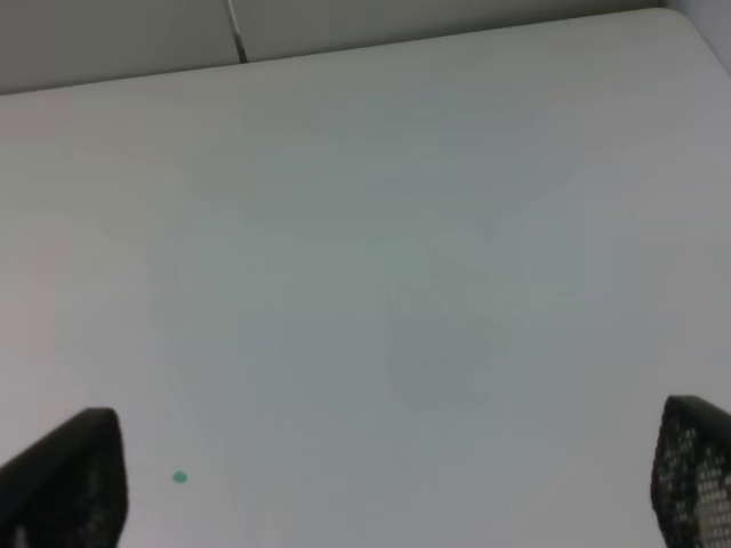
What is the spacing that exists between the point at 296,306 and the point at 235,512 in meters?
0.14

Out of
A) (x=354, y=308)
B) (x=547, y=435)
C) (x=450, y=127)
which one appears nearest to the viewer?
(x=547, y=435)

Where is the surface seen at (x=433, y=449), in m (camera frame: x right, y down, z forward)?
(0.037, 0.098, 0.396)

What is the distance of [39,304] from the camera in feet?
1.60

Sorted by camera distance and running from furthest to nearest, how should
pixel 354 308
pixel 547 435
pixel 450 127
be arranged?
pixel 450 127 > pixel 354 308 > pixel 547 435

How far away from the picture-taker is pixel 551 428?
1.308 ft

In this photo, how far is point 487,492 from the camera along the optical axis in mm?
378

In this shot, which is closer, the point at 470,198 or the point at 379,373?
the point at 379,373

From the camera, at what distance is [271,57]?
66.7 cm

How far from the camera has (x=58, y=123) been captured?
2.047ft

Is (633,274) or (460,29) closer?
(633,274)

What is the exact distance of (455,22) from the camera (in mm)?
663

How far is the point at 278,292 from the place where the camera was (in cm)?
48.0

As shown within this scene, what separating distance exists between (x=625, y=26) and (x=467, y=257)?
1.055 feet

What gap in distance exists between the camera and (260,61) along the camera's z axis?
2.195 feet

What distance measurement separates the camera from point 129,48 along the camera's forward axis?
64.6cm

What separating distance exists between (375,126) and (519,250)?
179mm

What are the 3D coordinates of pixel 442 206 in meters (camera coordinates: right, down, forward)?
(0.055, -0.053, 0.521)

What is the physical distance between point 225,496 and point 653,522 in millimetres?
227

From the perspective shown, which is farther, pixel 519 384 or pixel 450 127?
pixel 450 127

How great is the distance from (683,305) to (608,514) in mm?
152

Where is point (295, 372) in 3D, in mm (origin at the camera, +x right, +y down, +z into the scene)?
(-46, 61, 436)

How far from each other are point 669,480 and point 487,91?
0.52 meters
